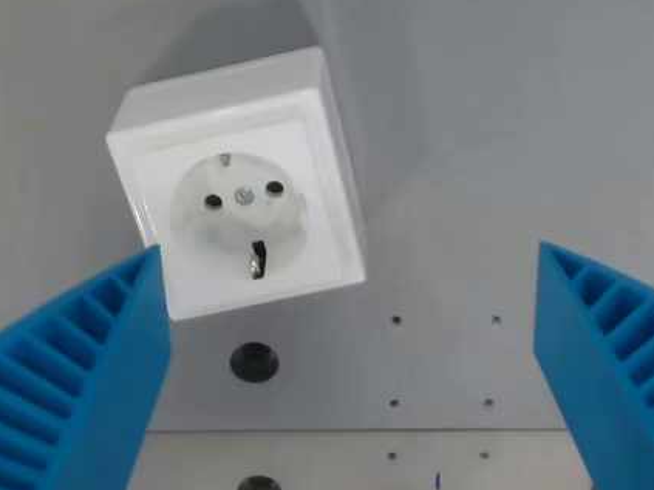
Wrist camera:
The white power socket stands 5.0 cm high.
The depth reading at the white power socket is 27.6 cm.
